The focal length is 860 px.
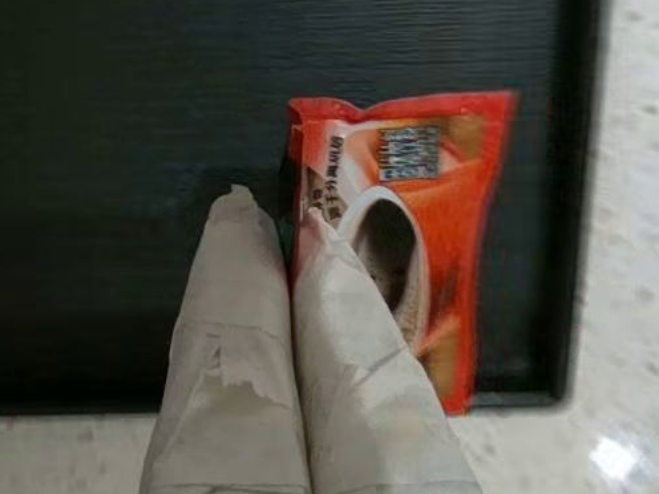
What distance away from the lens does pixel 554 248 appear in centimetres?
21.2

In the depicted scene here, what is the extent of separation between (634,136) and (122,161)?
0.393ft

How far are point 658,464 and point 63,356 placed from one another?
159mm

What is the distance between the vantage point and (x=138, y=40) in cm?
19.6

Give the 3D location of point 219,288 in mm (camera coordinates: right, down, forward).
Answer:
(-14, 5, 109)

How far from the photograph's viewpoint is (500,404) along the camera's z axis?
0.717ft

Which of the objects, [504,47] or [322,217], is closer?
[322,217]

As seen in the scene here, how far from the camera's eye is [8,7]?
0.192m

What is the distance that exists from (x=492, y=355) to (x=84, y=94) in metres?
0.120

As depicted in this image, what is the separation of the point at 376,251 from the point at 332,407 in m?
0.035

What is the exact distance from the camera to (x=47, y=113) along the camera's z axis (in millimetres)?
200

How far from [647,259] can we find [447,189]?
0.110m

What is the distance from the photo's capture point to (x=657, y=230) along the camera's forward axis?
0.218m

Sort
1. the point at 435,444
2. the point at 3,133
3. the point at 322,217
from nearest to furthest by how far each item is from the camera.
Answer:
the point at 435,444 → the point at 322,217 → the point at 3,133

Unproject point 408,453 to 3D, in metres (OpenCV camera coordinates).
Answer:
(0.008, 0.022, 0.091)

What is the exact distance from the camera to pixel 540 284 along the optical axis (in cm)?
21.6

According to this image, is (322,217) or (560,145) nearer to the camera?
(322,217)

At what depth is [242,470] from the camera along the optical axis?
0.087 metres

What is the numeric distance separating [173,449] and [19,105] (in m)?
0.136

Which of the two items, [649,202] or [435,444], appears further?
[649,202]

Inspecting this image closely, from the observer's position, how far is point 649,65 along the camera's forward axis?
20.7 centimetres

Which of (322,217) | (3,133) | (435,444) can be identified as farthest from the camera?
(3,133)

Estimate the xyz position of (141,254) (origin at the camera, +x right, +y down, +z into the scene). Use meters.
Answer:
(-0.047, 0.002, 0.211)
